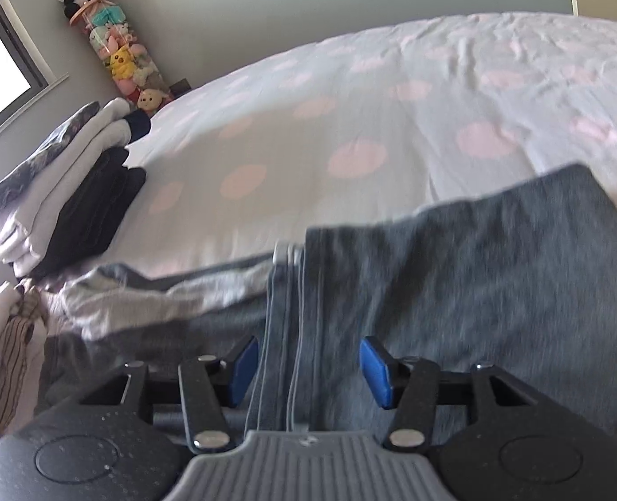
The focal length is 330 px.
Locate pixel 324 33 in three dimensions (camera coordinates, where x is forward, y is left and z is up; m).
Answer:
(1.424, -0.079, 1.108)

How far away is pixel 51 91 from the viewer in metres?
1.226

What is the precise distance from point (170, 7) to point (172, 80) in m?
0.485

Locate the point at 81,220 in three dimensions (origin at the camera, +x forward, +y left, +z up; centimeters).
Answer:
(44.8, 36.9, 5.3)

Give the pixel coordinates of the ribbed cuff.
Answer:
(285,321)

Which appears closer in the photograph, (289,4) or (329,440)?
(329,440)

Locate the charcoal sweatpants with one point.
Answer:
(494, 299)

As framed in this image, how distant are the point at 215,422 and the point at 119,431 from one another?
0.021 metres

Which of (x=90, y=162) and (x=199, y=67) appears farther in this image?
(x=199, y=67)

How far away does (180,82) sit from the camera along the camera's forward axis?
1734 millimetres

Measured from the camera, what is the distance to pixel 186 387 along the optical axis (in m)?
0.075

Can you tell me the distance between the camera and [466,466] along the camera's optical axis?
0.146 feet

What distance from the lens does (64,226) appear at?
0.418 m

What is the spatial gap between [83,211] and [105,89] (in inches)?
65.56

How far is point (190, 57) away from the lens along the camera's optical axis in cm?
160.5

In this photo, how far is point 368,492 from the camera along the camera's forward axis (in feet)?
0.136

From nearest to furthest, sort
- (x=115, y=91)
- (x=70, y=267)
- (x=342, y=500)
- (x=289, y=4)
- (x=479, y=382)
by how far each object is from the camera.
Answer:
(x=342, y=500)
(x=479, y=382)
(x=70, y=267)
(x=289, y=4)
(x=115, y=91)

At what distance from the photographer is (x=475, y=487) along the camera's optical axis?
0.039 metres

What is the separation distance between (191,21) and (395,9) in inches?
42.78
